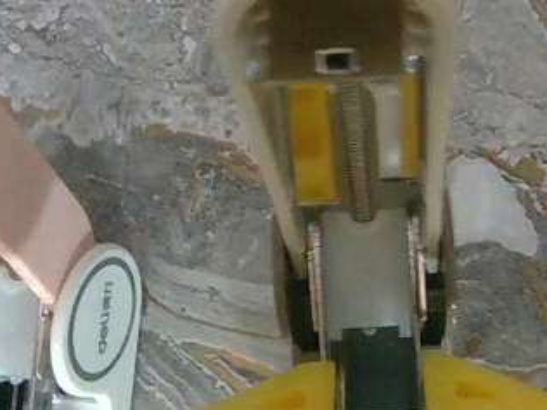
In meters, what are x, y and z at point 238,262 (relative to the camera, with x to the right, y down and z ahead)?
(-0.006, 0.011, 0.133)

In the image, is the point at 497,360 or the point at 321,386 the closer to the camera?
the point at 321,386

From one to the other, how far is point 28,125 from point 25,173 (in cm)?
4.7

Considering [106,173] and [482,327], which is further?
[106,173]

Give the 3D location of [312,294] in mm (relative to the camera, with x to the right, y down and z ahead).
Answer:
(6, 12, 93)

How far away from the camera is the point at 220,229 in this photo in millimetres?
134

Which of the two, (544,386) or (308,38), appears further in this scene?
(544,386)

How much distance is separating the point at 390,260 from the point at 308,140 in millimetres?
23

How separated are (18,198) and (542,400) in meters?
0.076

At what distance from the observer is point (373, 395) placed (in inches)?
3.57

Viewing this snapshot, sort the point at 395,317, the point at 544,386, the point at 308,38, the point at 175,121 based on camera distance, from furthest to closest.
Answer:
the point at 175,121 > the point at 544,386 > the point at 395,317 > the point at 308,38

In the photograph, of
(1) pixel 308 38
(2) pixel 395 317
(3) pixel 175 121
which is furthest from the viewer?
(3) pixel 175 121

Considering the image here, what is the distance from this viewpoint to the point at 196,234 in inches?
5.34

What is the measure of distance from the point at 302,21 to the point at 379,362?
0.049 m

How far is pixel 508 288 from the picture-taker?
0.118 metres

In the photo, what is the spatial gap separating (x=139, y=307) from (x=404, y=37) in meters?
0.090

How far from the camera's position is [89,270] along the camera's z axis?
11.9cm

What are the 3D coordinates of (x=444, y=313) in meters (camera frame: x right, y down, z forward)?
(0.024, 0.016, 0.096)

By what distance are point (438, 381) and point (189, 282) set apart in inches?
2.54

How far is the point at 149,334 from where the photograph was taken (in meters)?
0.138

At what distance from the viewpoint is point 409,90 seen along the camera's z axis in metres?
0.070

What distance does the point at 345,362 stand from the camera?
92 mm

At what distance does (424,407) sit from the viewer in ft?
0.254
